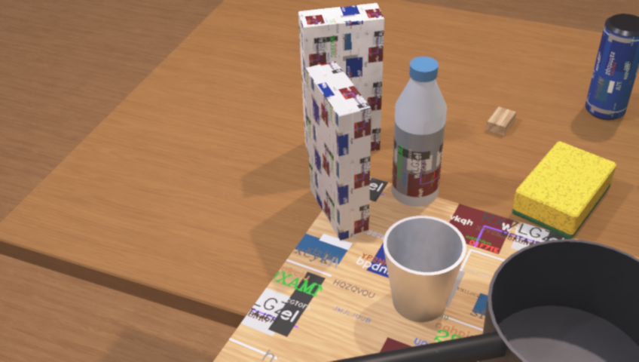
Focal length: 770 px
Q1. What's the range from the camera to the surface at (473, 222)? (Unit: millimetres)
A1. 888

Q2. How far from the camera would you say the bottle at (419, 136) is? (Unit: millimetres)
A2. 841

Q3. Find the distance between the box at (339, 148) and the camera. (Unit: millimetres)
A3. 783

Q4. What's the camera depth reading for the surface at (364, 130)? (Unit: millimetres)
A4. 780

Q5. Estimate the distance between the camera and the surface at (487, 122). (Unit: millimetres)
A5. 1009

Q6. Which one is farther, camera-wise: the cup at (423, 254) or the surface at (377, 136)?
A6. surface at (377, 136)

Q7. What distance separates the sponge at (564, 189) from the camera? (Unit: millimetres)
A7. 871

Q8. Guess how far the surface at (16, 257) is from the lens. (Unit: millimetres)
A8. 900

